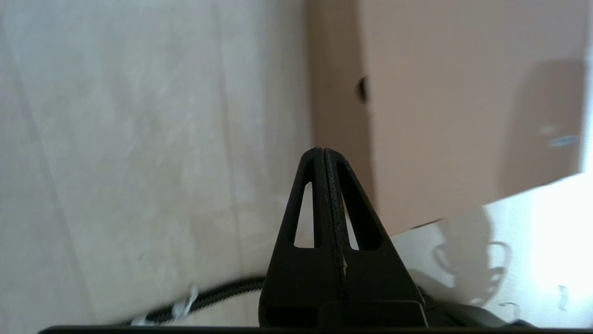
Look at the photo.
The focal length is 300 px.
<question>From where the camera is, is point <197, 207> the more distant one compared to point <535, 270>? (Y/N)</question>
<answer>N</answer>
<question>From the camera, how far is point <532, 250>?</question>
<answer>27.1 in</answer>
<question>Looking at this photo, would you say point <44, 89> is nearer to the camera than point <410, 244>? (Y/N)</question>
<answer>Y</answer>
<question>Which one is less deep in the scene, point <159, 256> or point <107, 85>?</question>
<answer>Point <107, 85></answer>
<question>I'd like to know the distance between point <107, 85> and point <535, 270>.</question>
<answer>36.7 in</answer>
